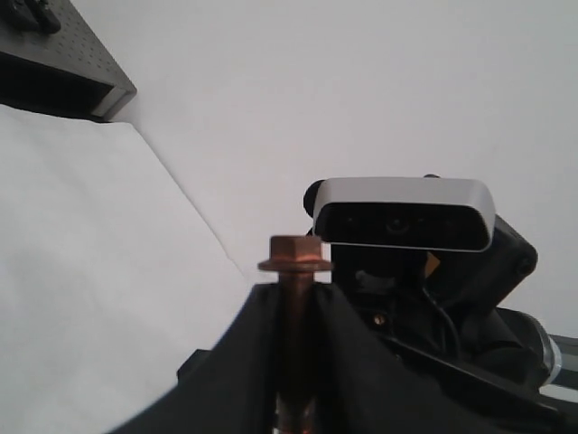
Input: From the camera's viewpoint, is the copper bolt at (294, 298) closer in than the point at (531, 216)?
Options: No | Yes
Output: Yes
Input: Tell me the distance from the viewpoint to the point at (280, 403).
Options: 53 millimeters | 12 millimeters | 109 millimeters | 26 millimeters
Output: 109 millimeters
Input: How far into the scene is the point at (344, 41), counting from the camera?
Options: 696 millimeters | 420 millimeters
Output: 696 millimeters
